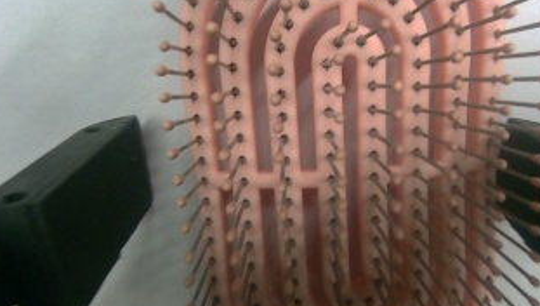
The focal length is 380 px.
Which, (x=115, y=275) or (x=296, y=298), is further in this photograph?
(x=115, y=275)

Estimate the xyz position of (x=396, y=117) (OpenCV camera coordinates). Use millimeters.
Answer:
(24, -7, 70)

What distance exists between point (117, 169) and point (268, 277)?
36mm

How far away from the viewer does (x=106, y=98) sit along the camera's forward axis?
0.093 m

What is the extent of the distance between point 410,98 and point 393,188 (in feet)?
0.059

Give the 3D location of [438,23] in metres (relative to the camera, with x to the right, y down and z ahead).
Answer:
(0.032, -0.024, 0.068)

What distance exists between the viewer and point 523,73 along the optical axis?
8.7 centimetres

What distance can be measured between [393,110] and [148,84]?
57mm

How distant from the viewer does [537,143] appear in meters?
0.064

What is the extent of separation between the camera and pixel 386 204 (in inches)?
2.91

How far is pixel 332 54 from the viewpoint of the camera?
6.8 centimetres

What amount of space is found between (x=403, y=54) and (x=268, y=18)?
0.026m

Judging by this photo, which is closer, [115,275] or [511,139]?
[511,139]

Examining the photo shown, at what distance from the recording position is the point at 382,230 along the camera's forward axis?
7.5 cm

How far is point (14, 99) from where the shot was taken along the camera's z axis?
9.5 cm

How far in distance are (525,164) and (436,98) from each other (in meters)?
0.021

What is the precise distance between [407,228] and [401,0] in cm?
4.4

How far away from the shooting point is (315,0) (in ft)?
0.219

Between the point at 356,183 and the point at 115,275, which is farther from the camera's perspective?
the point at 115,275

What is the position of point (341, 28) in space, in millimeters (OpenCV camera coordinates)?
(13, -22, 68)

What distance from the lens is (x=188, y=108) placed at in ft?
0.254
